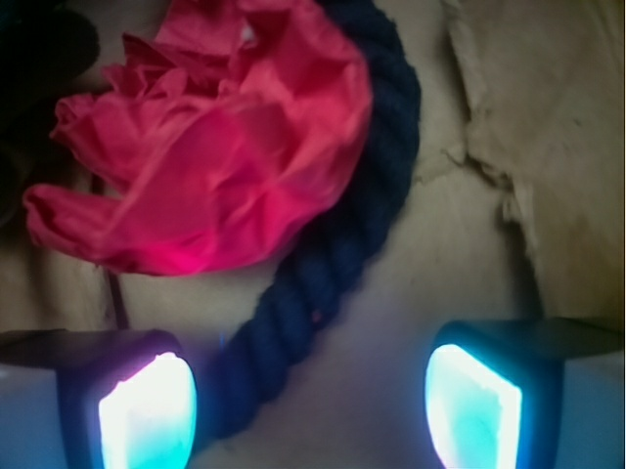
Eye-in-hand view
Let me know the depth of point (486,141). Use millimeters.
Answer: 73 millimeters.
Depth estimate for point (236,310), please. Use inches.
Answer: 3.3 inches.
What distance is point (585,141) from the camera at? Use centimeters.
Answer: 7.8 centimeters.
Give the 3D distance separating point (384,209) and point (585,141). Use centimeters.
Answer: 6.1 centimeters.
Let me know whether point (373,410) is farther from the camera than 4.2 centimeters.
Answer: Yes.
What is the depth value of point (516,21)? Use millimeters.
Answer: 73 millimeters.
